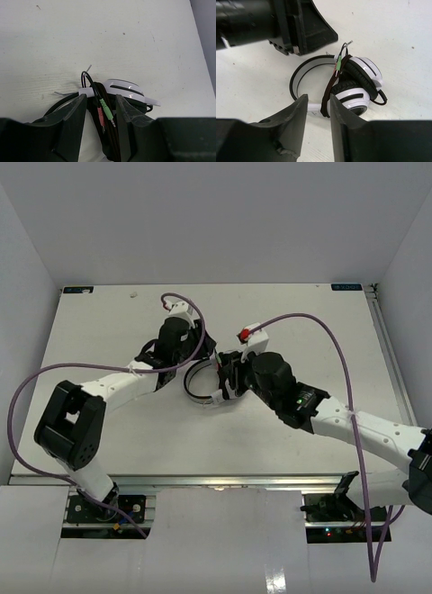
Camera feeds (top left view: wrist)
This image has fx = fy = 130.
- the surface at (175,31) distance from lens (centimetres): 47.2
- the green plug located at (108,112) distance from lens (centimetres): 20.1
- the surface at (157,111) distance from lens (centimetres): 36.8
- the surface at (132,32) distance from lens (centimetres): 37.2
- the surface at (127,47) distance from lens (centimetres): 35.5
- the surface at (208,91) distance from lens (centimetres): 51.2
